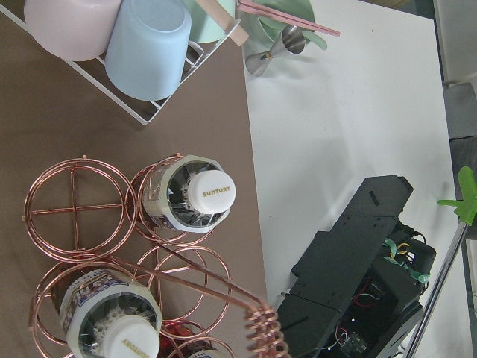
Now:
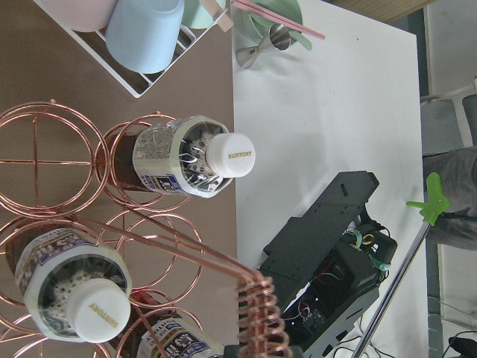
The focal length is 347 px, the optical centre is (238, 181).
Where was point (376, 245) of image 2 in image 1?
[411, 254]
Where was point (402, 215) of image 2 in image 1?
[434, 215]
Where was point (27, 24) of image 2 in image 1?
[20, 56]
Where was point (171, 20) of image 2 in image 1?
[177, 39]
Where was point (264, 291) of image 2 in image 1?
moved
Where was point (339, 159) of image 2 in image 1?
[364, 162]
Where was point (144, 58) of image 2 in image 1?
[150, 84]
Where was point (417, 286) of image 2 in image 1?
[456, 288]
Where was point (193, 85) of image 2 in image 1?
[205, 103]
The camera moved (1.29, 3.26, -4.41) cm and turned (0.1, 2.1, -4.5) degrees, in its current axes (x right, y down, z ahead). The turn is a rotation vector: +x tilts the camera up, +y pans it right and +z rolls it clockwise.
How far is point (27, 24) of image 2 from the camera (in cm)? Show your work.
In image 1: (20, 56)
Lens distortion: small
Corrected for the turn = (20, 56) rotated by (-0.1, -2.1, 4.5) degrees = (13, 36)
Disparity in x = 13 - 27 = -14 px
Pixels from centre = 13 - 238 = -225 px
Depth = (focal length * move right - pixels from centre * move ahead) / disparity = (347 * 1.29 - (-225) * (-4.41)) / (-14) = (447.63 - 992.25) / (-14) = -544.62 / (-14) = 38.9 cm
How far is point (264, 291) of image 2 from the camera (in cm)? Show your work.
In image 1: it moved, so can't triangulate
Estimated depth: about 20.2 cm
